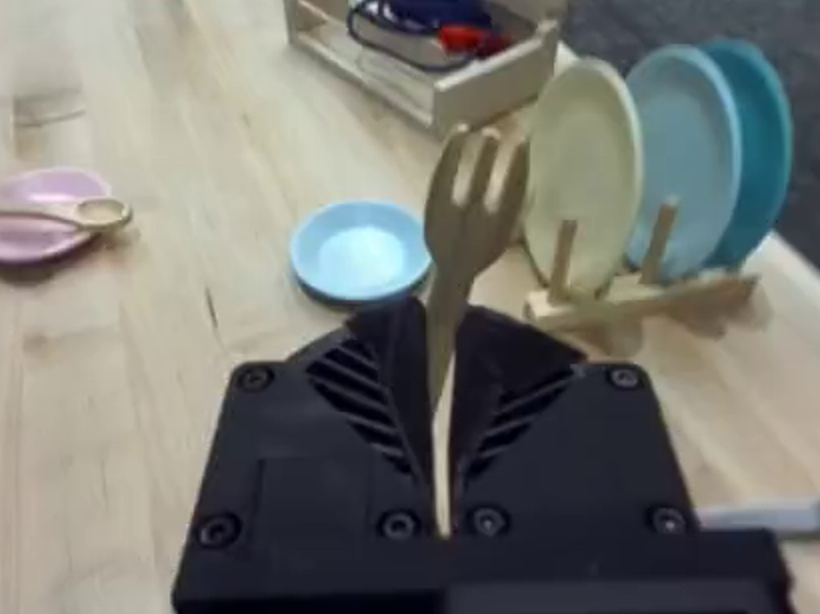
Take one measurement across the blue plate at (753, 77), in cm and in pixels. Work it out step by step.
Physical span ≈ 9.8 cm
Edges: (745, 42), (751, 253)
Span in the image = √((751 − 745)² + (253 − 42)²) = 211 px
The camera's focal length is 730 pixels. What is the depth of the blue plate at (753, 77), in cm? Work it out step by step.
Distance = focal length × physical span ÷ span in the image = 730 × 9.8 ÷ 211 = 33.9 cm
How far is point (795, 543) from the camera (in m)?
0.29
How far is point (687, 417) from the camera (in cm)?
33.7
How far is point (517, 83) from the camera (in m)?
0.51
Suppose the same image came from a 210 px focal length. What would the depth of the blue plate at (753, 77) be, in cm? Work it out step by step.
Distance = focal length × physical span ÷ span in the image = 210 × 9.8 ÷ 211 = 9.8 cm
